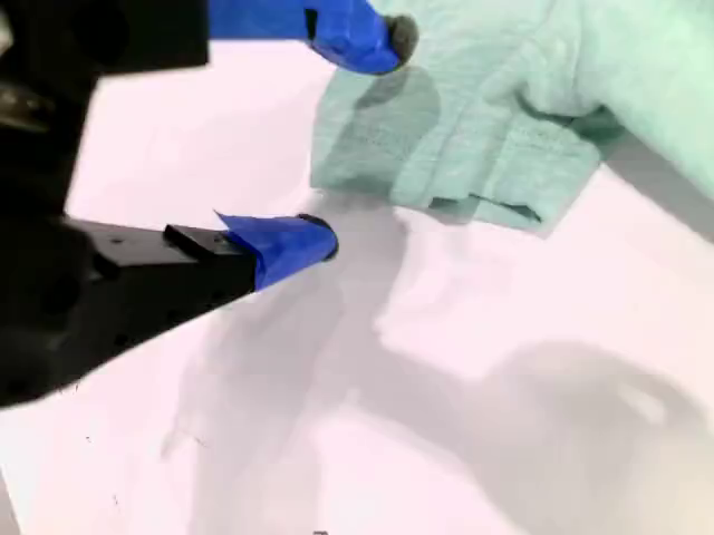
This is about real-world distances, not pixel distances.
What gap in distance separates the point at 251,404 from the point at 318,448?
0.100 ft

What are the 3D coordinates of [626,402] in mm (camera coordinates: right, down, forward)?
(44, 29, 88)

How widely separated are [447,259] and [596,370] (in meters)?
0.04

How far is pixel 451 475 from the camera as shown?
107 millimetres

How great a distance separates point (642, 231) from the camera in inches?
3.58

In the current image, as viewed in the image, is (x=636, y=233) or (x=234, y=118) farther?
(x=234, y=118)

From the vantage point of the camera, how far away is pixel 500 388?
10.3 cm

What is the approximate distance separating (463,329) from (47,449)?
21.6cm

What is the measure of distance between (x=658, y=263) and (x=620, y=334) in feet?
0.05

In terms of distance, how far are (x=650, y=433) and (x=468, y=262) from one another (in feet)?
0.16

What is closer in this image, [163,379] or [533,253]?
[533,253]

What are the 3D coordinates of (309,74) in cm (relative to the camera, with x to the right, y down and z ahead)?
(-2.3, -6.5, 15.6)

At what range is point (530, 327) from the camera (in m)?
0.10

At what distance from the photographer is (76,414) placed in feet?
0.70

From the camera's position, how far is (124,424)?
0.623ft

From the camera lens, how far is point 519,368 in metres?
0.10

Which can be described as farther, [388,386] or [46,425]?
[46,425]

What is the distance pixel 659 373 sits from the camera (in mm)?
86

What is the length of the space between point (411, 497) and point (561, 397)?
0.04 m

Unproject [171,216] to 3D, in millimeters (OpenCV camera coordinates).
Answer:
(-85, -18, 195)

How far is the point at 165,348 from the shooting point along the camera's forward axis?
18.2cm
